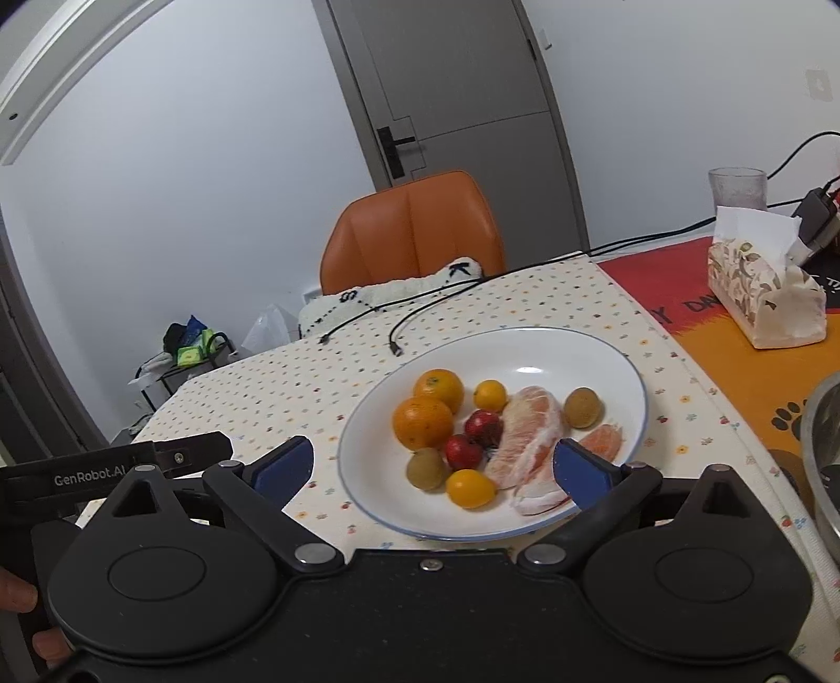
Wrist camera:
farther from viewpoint the round white ceramic plate at (x=561, y=361) vs the brownish-green round fruit at (x=427, y=471) - the round white ceramic plate
the brownish-green round fruit at (x=427, y=471) physical width - 2.6cm
spatial distance the brownish-green round fruit at (x=427, y=471) to the round white ceramic plate at (x=561, y=361) - 13.6cm
